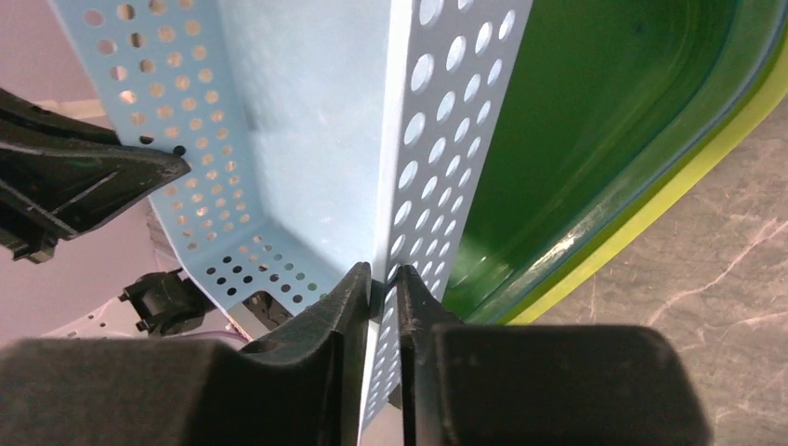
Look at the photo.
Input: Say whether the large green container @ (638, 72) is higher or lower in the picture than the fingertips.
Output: Higher.
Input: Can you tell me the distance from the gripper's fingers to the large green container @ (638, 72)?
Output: 0.21 m.
